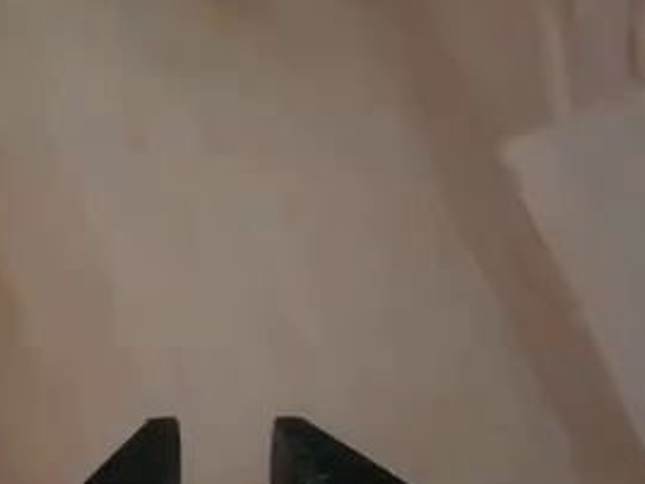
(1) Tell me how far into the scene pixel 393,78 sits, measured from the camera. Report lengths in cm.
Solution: I'd estimate 18.9 cm.
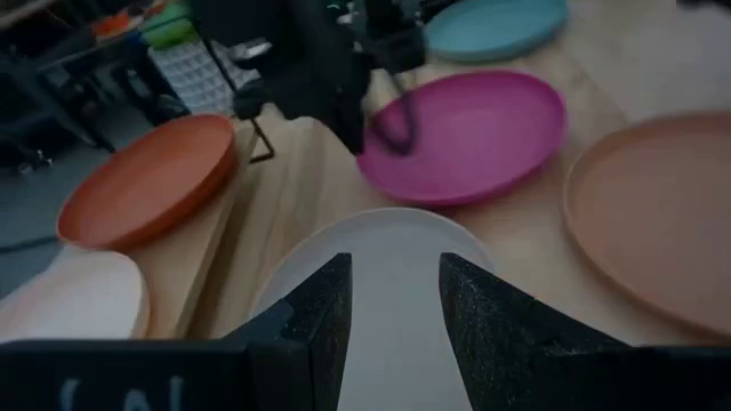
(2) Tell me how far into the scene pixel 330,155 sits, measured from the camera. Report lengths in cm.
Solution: I'd estimate 43.4 cm.
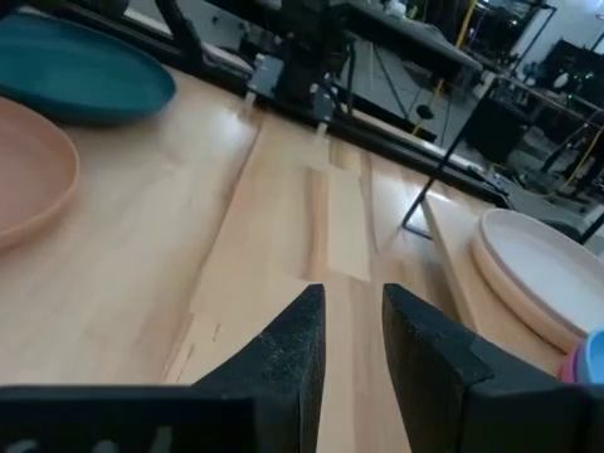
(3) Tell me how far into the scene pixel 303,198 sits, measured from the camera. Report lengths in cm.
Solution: I'd estimate 41.4 cm.
